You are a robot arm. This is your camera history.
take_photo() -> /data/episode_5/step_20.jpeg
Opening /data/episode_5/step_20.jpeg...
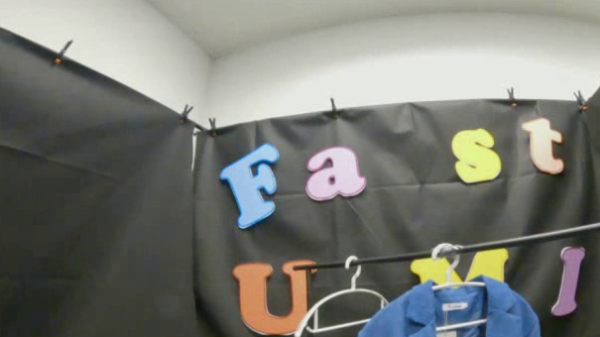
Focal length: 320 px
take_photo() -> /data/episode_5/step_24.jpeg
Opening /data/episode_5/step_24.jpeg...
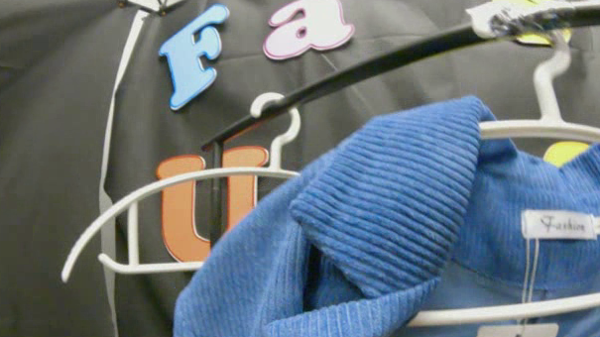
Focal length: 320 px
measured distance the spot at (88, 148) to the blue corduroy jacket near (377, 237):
781 mm
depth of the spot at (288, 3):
690 mm
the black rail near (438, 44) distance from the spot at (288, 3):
665 mm
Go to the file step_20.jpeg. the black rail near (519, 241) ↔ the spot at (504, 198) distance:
569 mm
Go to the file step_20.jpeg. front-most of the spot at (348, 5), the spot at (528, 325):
the spot at (528, 325)
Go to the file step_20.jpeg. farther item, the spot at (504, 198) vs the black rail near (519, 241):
the spot at (504, 198)
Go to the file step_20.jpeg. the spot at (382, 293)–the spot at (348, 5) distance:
2084 mm
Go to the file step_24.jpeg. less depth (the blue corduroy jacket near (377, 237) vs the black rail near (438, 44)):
the blue corduroy jacket
